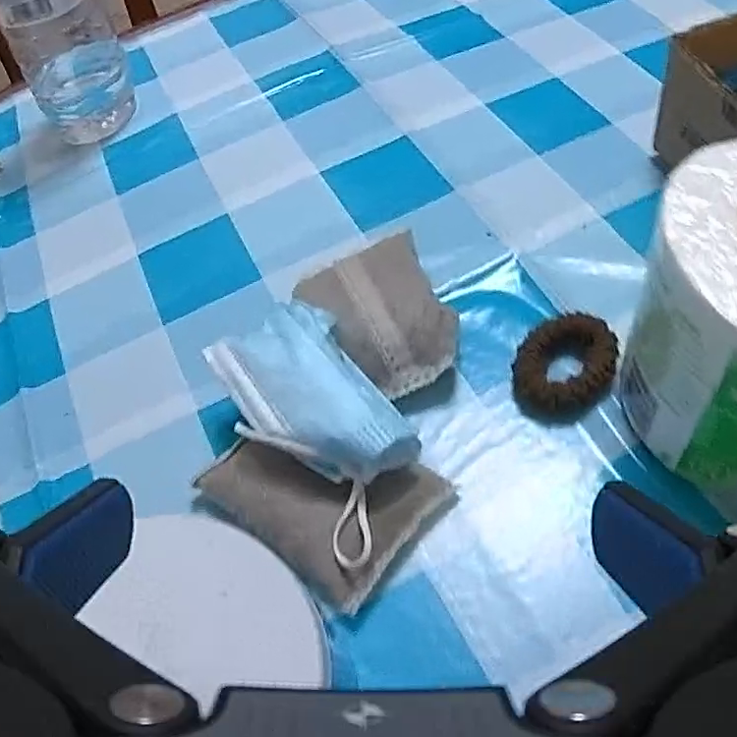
Prompt: Suppose a pointer is wrongly resting on the brown fabric hair scrunchie instead of the blue face mask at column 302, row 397. To fix it, should it slide right or left in the picture?
Response: Left

Prompt: If you rotated the image a full 360 degrees, which side of the brown fabric hair scrunchie would the blue face mask be on, right or left?
Response: Left

